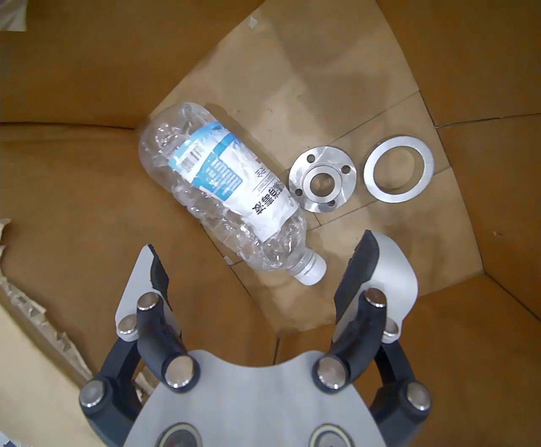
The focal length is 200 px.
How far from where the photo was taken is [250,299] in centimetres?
24.4

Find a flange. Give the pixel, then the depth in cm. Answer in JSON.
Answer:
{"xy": [323, 180], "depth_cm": 18.4}

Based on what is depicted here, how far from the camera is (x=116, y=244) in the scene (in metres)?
0.14

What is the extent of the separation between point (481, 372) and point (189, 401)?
0.17 m

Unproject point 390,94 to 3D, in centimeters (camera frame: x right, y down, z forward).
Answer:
(9.5, -9.7, 15.1)

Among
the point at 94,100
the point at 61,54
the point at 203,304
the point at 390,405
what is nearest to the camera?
the point at 390,405

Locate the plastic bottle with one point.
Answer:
(224, 191)

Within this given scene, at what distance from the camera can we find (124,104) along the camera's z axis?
0.16 metres

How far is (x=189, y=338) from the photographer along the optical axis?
16.1cm

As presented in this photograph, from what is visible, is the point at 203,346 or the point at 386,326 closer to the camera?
the point at 386,326

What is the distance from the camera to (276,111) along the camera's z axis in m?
0.17

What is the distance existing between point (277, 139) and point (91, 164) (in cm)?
14.6

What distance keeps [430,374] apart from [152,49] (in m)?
0.28

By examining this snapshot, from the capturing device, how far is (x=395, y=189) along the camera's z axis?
0.17 meters

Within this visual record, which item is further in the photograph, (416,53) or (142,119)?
(142,119)

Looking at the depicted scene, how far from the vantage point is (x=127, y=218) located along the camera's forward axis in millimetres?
158

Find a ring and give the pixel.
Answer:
(399, 168)

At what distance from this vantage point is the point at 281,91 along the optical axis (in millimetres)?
167

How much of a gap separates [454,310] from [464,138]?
0.433 feet

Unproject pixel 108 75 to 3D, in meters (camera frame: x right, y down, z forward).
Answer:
(-0.102, -0.095, 0.126)
